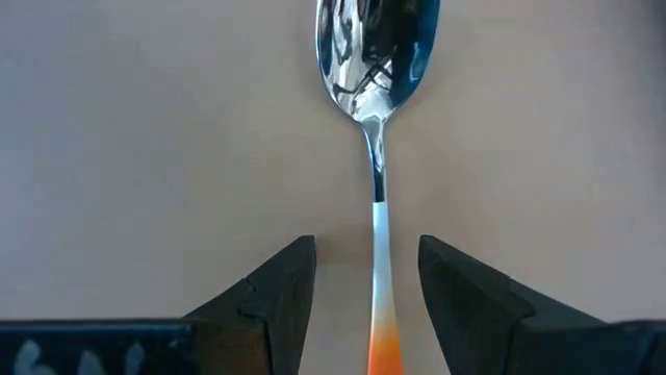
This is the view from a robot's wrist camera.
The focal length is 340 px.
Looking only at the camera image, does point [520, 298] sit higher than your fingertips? no
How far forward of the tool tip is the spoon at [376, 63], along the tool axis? 2.4 cm
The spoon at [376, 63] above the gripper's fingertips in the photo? yes
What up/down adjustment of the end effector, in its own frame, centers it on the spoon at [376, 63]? up 5.7 cm
